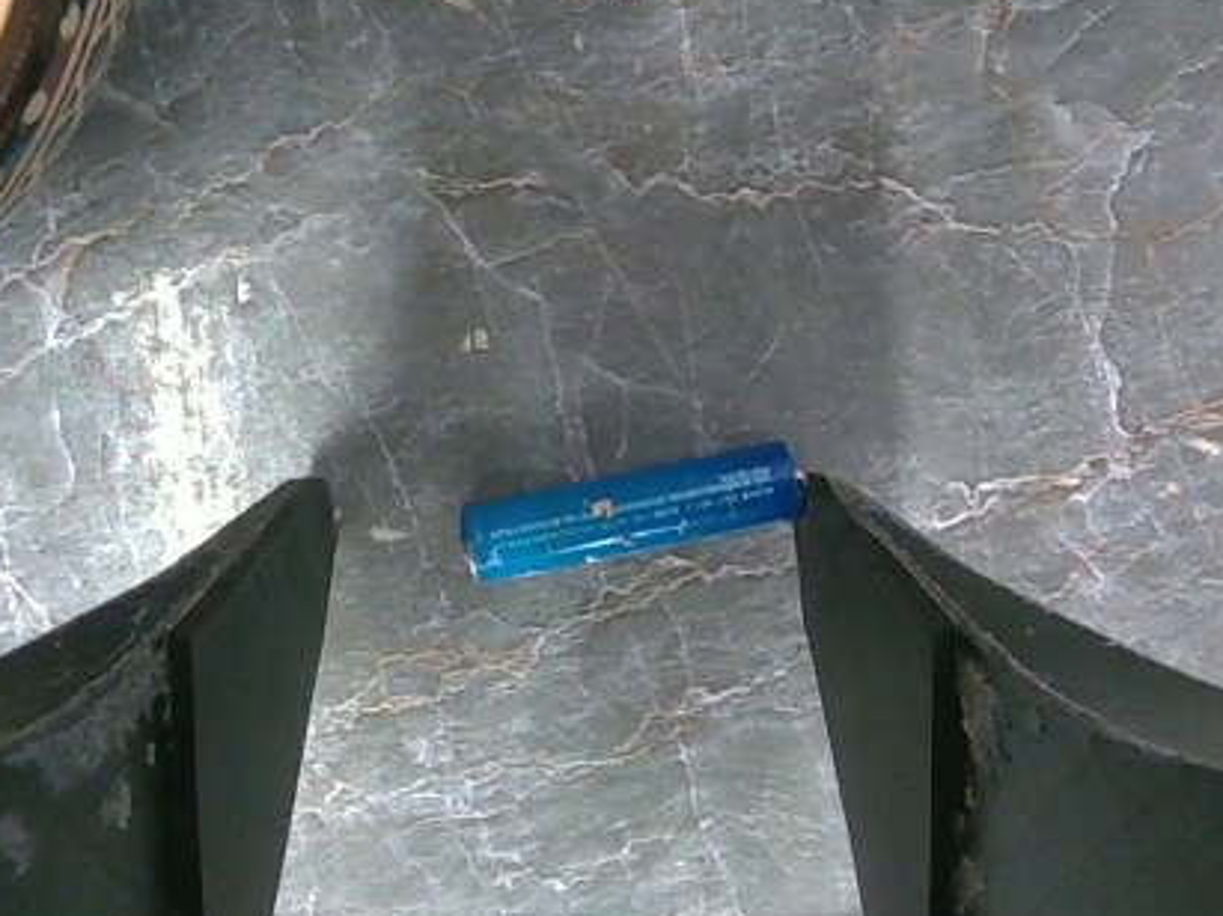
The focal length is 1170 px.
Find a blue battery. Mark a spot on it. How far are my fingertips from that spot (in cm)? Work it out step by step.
Where the fingertips would meet: at (560, 507), depth ≈ 14.9 cm
Blue battery: at (605, 518), depth ≈ 14.8 cm
Ahead = object depth − fingertip depth = 14.8 − 14.9 = -0.1 cm
Right of the fingertips ≈ 0.6 cm
Down from the fingertips ≈ 0.1 cm
Straight-line distance = √(ahead² + right² + down²) = √((-0.1)² + 0.6² + 0.1²) = 0.6 cm
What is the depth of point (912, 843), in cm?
10.3
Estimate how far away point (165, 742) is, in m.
0.09
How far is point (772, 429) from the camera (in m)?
0.15
